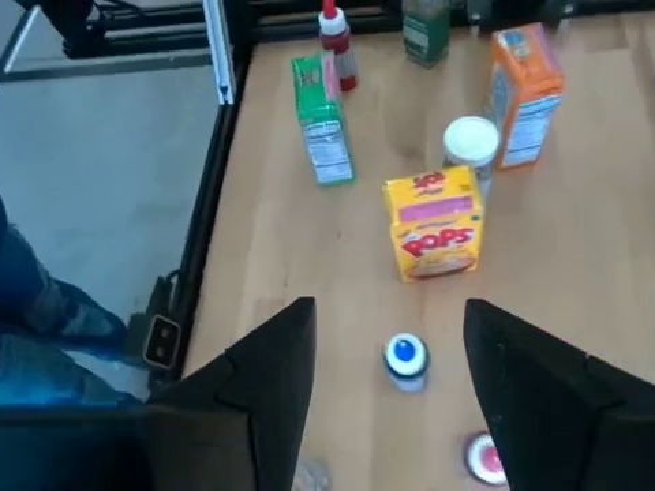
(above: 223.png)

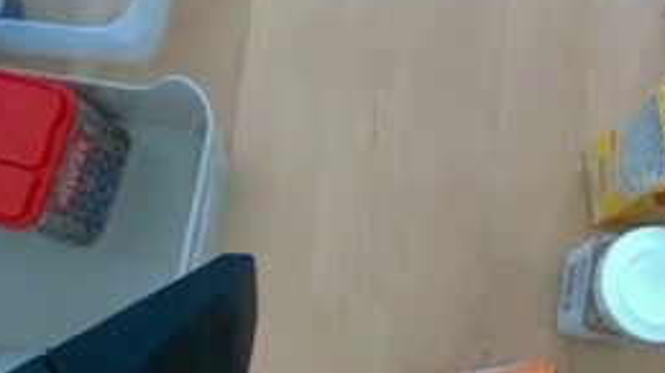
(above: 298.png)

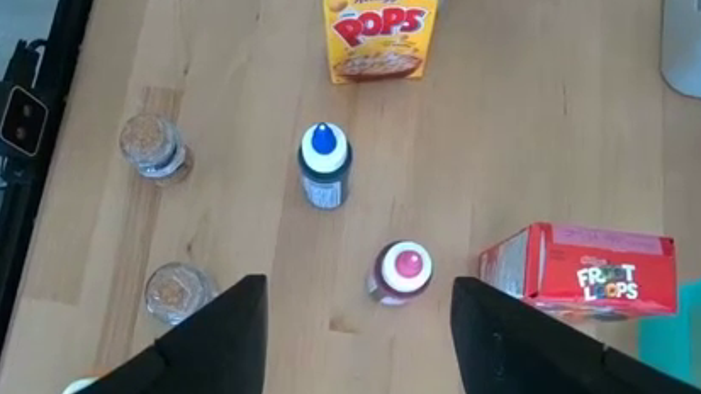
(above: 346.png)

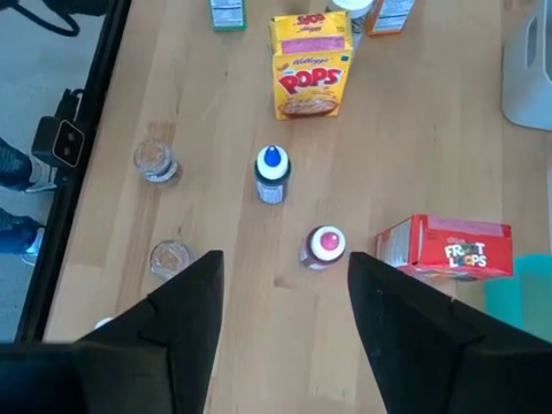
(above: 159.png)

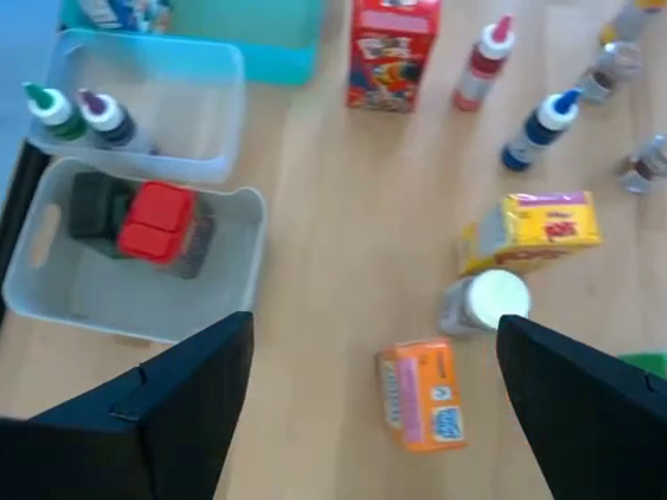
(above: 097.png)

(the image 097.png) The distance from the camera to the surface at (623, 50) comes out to 44.9 cm.
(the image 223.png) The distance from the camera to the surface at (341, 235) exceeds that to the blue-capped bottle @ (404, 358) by 16.2 cm.
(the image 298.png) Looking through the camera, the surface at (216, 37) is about 46.1 cm away.
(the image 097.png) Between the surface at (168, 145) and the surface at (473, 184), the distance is 32.4 cm.
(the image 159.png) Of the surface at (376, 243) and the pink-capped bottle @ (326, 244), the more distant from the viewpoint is the surface at (376, 243).
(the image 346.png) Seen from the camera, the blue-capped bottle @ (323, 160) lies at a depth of 32.7 cm.
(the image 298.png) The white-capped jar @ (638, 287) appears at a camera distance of 31.2 cm.
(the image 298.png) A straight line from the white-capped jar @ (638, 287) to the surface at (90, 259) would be 27.5 cm long.
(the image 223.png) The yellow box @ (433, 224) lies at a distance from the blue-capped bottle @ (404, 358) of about 10.3 cm.
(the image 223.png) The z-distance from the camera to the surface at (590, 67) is 49.1 cm.
